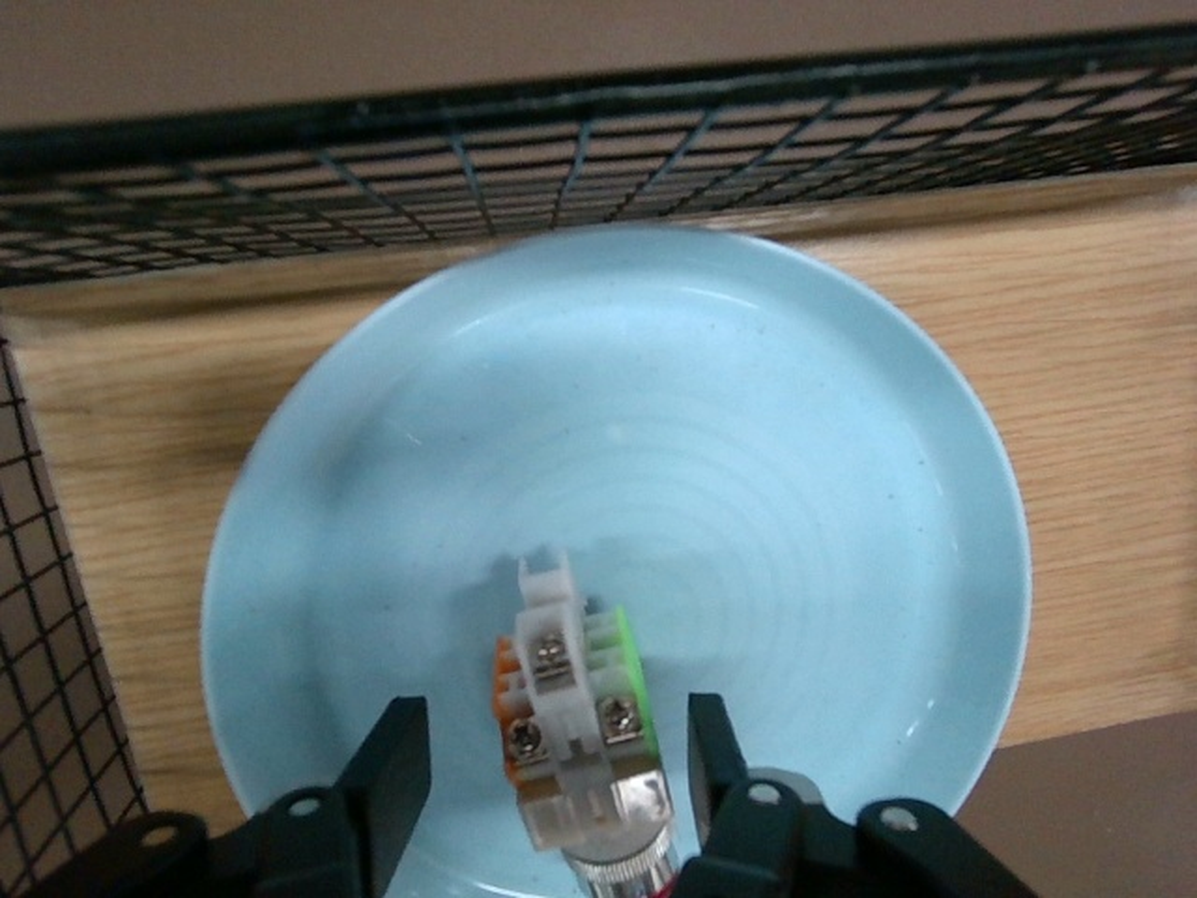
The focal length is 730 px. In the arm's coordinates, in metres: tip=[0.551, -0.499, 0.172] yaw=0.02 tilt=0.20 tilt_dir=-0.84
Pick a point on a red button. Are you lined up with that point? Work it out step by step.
Red button: pixel (571, 723)
Going straight down, the gripper lands at: (558, 731)
Error right in the picture ≈ 0.002 m
Error up in the picture ≈ 0.013 m
Picture right, in the arm's axes = (cos(yaw), sin(yaw)) = (cos(0.02), sin(0.02)) = (1.000, 0.020)
Picture up, in the arm's axes = (-sin(yaw), cos(yaw)) = (-0.020, 1.000)
Move = error right × picture right + error up × picture up = 0.002 × (1.000, 0.020) + 0.013 × (-0.020, 1.000) = (0.002, 0.013) m
Target = tip + move = (0.551, -0.499) + (0.002, 0.013) = (0.553, -0.486) m
Length of the move = √(0.002² + 0.013²) = 0.013 m
Lined up (within 0.02 m)? 0.013 < 0.02, so yes
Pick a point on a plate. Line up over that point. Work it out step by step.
Plate: pixel (749, 449)
Going straight down, the gripper lands at: (558, 731)
Error right in the picture ≈ 0.048 m
Error up in the picture ≈ 0.060 m
Picture right, in the arm's axes = (cos(yaw), sin(yaw)) = (cos(0.02), sin(0.02)) = (1.000, 0.020)
Picture up, in the arm's axes = (-sin(yaw), cos(yaw)) = (-0.020, 1.000)
Move = error right × picture right + error up × picture up = 0.048 × (1.000, 0.020) + 0.060 × (-0.020, 1.000) = (0.047, 0.061) m
Target = tip + move = (0.551, -0.499) + (0.047, 0.061) = (0.598, -0.438) m
Length of the move = √(0.047² + 0.061²) = 0.077 m
Already lined up (within 0.02 m)? 0.077 ≥ 0.02, so no
